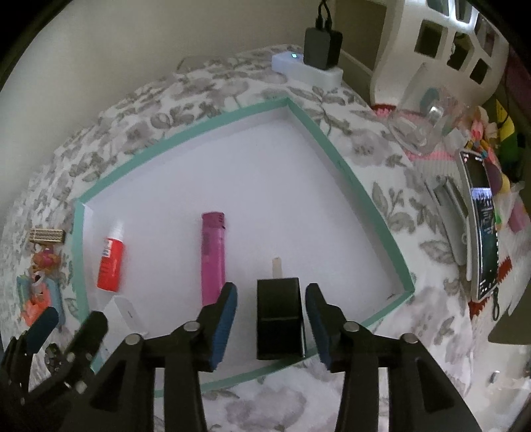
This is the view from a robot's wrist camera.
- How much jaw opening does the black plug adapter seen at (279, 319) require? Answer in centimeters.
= 2.6
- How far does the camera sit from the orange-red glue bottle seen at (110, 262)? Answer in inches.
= 5.9
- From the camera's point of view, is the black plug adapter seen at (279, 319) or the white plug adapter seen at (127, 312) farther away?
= white plug adapter
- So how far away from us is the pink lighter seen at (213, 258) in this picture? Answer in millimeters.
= 156
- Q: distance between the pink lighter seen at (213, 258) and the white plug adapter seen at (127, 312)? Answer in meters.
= 0.096
